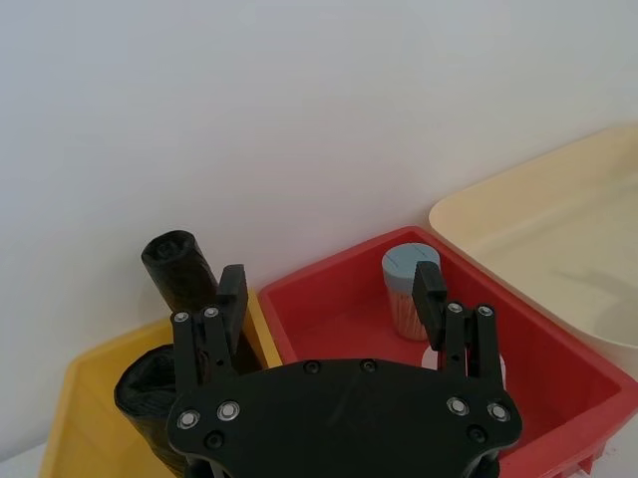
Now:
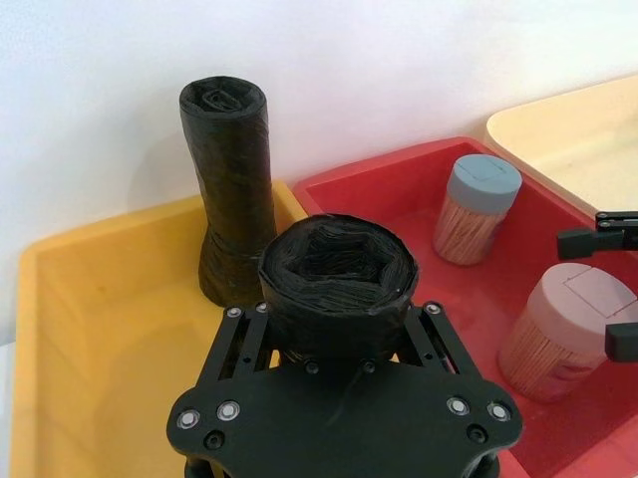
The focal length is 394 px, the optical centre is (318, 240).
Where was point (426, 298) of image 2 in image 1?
hidden
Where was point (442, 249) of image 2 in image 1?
[398, 330]
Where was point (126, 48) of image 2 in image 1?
[113, 226]
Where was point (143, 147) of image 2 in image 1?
[138, 282]
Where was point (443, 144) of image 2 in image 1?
[392, 236]
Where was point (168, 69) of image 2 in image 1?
[144, 231]
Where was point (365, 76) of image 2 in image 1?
[299, 201]
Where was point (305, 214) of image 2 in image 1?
[263, 314]
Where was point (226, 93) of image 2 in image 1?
[173, 242]
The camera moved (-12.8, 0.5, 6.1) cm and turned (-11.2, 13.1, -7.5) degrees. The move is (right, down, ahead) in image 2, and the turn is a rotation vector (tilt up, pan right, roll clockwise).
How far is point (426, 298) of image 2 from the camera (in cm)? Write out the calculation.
Match in image 1: hidden, so can't triangulate
Depth by eye ≈ 31.9 cm
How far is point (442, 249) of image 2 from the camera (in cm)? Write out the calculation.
Match in image 1: (398, 330)
Lens distortion: small
Without the rotation = (398, 330) rotated by (11.2, -13.1, 7.5) degrees = (299, 254)
Shift in x = 299 − 442 = -143 px
Pixels from centre = 299 − 318 = -19 px
Depth = (focal length × move right − pixels from centre × move ahead) ÷ shift = (394 × (-12.8) − (-19) × 6.1) ÷ (-143) = (-5043.2 − (-115.9)) ÷ (-143) = -4927.3 ÷ (-143) = 34.5 cm
